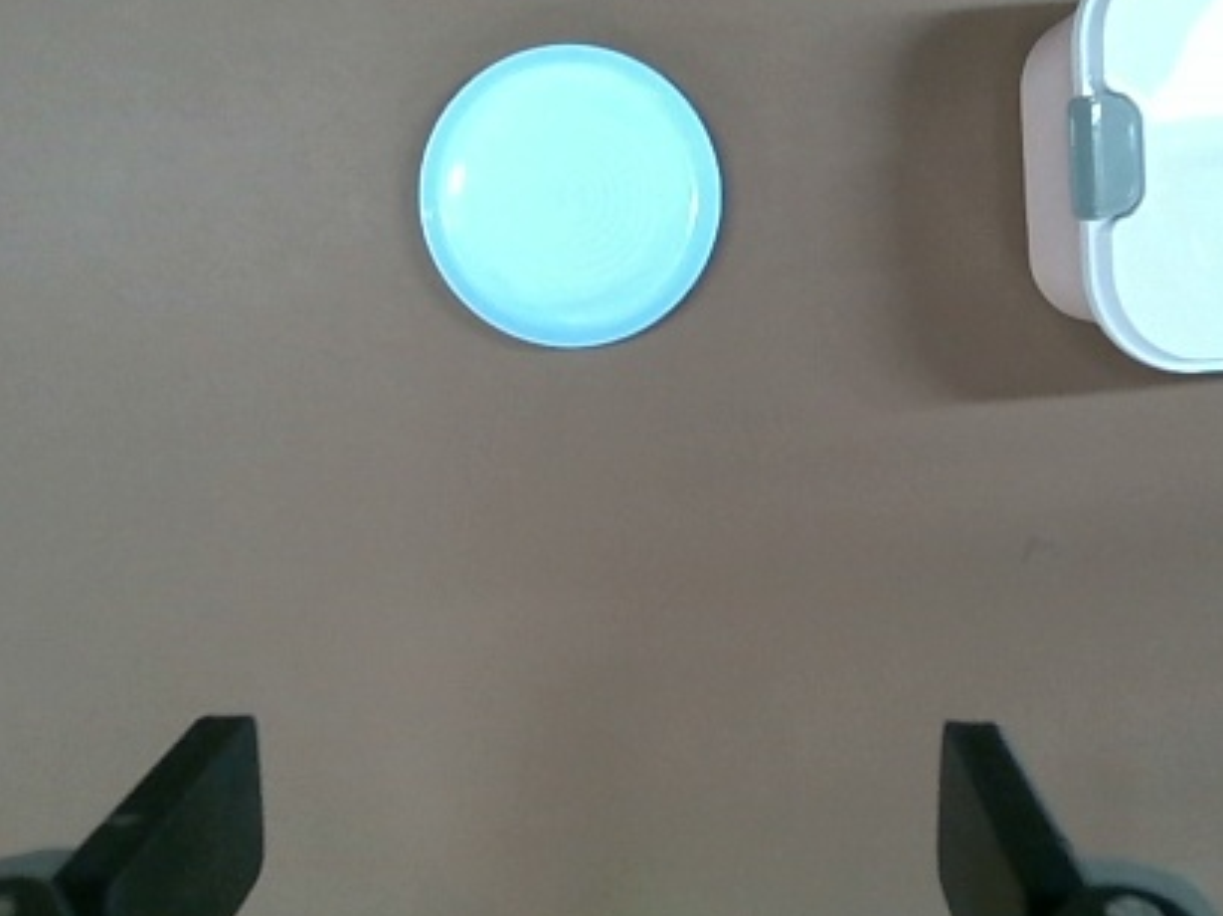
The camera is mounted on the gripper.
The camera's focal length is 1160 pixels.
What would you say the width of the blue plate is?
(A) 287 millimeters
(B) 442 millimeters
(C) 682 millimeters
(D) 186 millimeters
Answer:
(D)
